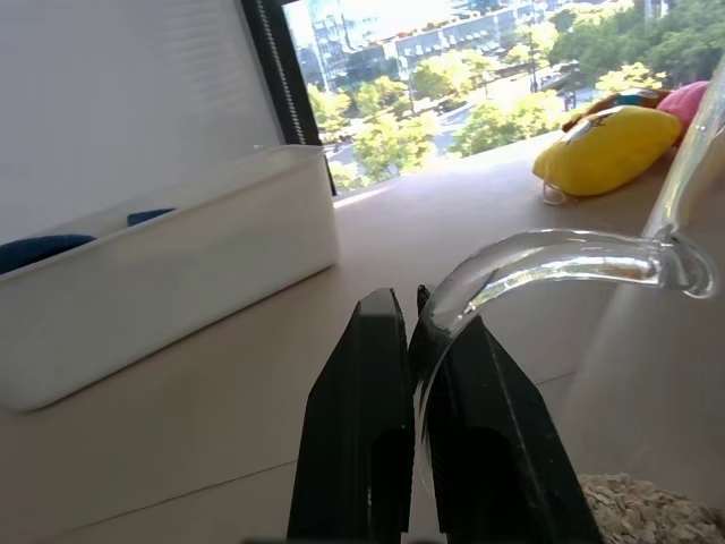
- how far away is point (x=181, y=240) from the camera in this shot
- ~31.5 cm.
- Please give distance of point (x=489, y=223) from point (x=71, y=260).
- ~32.0 cm.
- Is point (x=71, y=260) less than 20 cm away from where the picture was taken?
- No.
